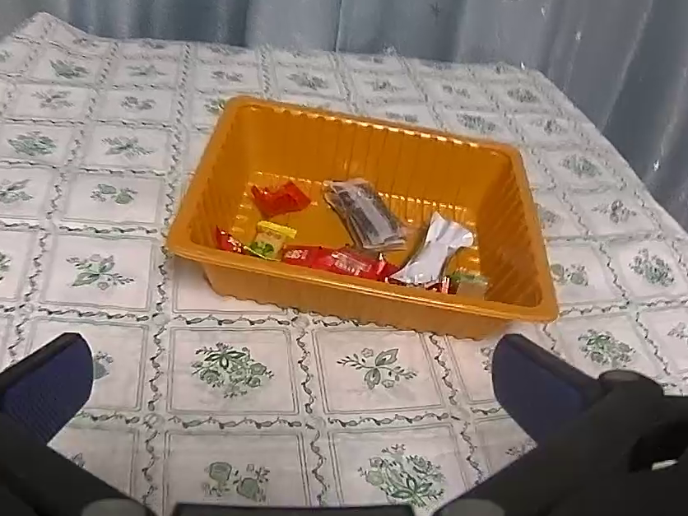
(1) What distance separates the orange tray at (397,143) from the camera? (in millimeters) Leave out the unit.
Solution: 553
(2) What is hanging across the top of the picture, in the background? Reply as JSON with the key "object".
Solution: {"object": "blue-grey curtain"}
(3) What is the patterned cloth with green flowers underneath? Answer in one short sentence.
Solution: The patterned cloth is under an orange tray.
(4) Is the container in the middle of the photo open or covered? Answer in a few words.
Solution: Open, with no lid
